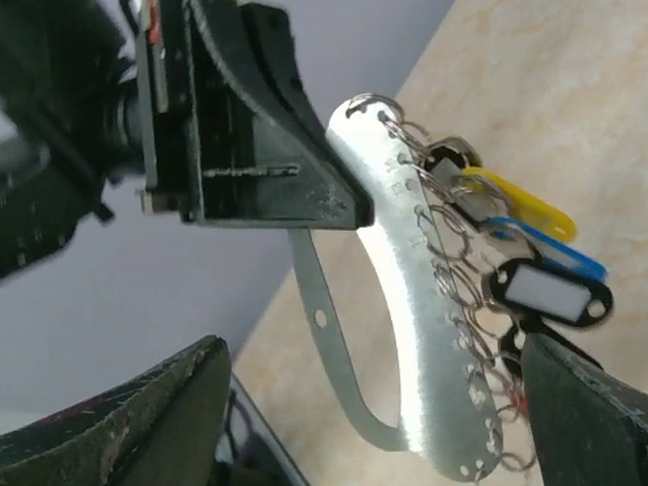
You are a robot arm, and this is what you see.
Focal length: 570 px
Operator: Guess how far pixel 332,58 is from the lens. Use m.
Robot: Depth: 0.792m.
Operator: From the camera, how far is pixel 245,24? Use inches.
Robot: Somewhere near 10.5in.
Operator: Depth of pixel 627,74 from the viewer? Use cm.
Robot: Pixel 627,74 sits about 45.6cm away.
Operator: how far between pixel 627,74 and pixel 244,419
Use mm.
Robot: That's roughly 527mm.
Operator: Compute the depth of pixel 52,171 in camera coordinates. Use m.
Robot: Depth: 0.319m.
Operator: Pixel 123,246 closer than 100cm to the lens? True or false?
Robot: true
